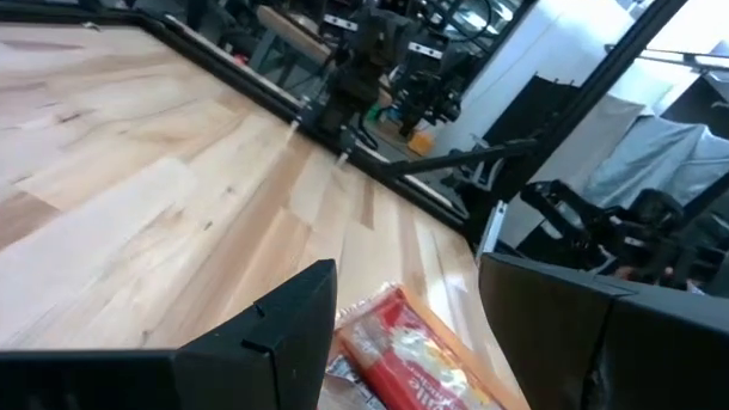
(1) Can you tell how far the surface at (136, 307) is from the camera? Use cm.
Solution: 23.9 cm
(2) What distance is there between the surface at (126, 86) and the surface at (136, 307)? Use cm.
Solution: 33.0 cm
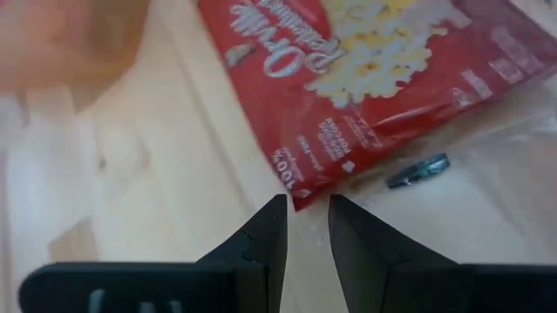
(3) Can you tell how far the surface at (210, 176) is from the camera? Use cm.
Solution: 14.6 cm
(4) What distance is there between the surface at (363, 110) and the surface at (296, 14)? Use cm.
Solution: 5.8 cm
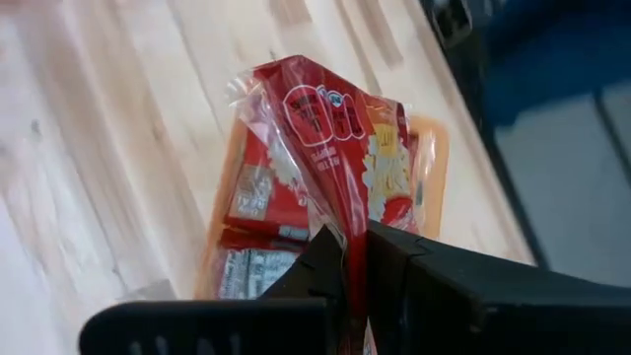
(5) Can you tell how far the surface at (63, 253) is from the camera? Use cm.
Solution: 24.7 cm
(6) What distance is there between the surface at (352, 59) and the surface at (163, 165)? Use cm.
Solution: 21.6 cm
